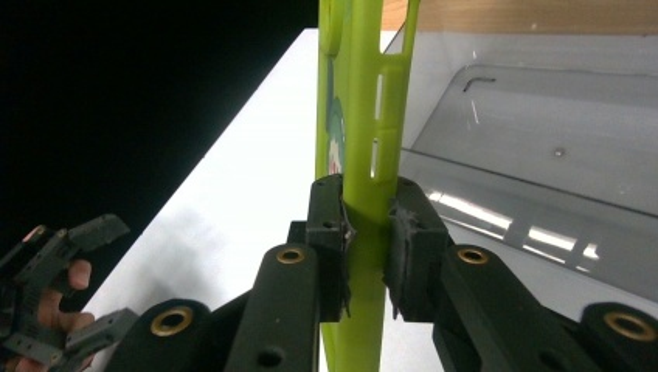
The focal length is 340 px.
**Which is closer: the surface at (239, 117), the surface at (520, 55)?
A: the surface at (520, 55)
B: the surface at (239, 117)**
A

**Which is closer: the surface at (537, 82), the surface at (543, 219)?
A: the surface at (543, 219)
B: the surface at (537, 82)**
A

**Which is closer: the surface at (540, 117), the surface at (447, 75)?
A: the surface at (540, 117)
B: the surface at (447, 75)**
A

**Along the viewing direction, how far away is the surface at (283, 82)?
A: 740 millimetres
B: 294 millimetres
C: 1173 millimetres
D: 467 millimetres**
D

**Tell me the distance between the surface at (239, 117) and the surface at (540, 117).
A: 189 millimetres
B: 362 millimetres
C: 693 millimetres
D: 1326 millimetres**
B

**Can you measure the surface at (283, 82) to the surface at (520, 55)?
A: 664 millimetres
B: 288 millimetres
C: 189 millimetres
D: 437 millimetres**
B

